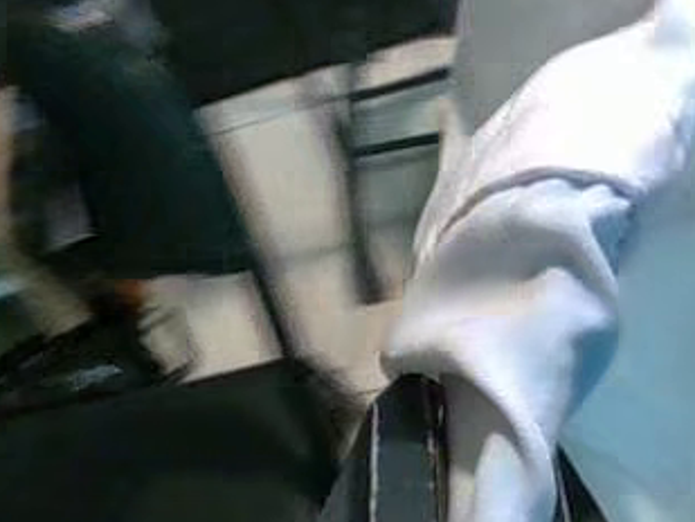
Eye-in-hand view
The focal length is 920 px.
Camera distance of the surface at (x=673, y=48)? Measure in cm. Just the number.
9.3

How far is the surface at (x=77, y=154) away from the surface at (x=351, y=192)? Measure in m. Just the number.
0.588

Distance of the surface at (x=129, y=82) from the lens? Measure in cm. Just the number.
50.7

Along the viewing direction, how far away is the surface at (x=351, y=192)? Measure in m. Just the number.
1.092

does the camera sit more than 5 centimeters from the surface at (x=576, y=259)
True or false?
true

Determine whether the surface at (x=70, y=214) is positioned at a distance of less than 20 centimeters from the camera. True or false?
false

